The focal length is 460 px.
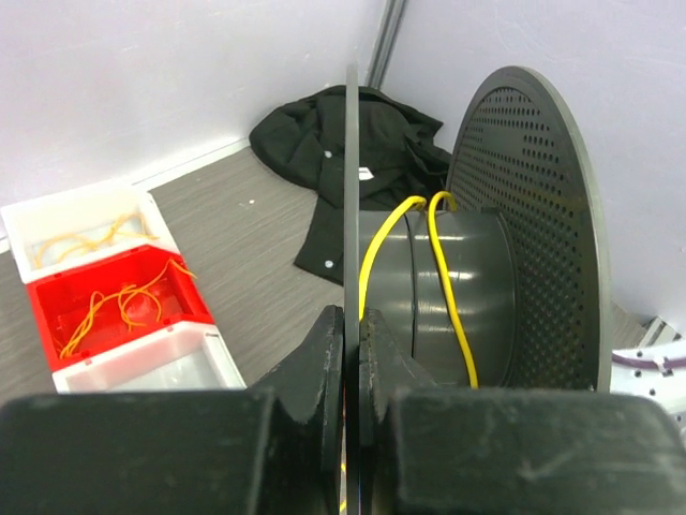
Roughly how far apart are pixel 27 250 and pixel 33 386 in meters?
0.169

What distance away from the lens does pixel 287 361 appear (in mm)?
97

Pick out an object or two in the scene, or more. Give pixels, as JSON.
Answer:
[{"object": "cable", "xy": [448, 289]}]

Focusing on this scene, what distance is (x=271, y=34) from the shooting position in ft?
2.439

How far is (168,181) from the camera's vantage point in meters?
0.767

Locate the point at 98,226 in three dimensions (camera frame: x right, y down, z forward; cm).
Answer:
(-35.5, -4.4, 68.1)

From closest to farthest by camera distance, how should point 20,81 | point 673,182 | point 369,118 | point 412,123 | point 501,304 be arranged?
point 501,304 → point 20,81 → point 673,182 → point 369,118 → point 412,123

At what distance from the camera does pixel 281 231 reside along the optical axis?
0.751 meters

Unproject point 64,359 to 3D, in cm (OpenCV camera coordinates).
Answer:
(-29.7, 10.9, 49.9)

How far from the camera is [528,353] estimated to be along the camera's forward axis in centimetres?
14.2

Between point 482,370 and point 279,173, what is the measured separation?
0.703 m

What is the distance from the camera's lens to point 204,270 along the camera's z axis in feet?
2.244

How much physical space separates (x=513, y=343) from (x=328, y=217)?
64.2 cm

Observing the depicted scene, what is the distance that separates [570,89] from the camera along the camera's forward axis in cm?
73.4

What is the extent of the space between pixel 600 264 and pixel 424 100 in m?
0.911

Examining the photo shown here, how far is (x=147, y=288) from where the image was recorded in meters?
0.644

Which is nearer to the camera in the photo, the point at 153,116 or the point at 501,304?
the point at 501,304
